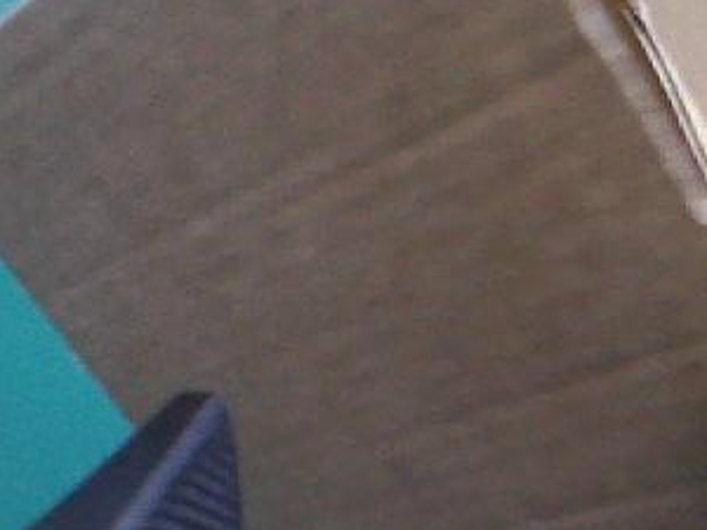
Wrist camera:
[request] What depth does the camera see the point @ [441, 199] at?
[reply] About 122 millimetres
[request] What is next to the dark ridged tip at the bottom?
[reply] A flat teal item is next to the dark ridged tip.
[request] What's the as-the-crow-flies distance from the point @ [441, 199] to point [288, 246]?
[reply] About 20 millimetres
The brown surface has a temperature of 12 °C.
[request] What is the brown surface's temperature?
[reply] The brown surface's temperature is 12 °C.
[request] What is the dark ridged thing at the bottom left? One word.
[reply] Gripper
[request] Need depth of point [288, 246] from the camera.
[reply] About 133 millimetres
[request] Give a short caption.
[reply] A blurry close-up of a streaky brown surface with a few objects at its edges.
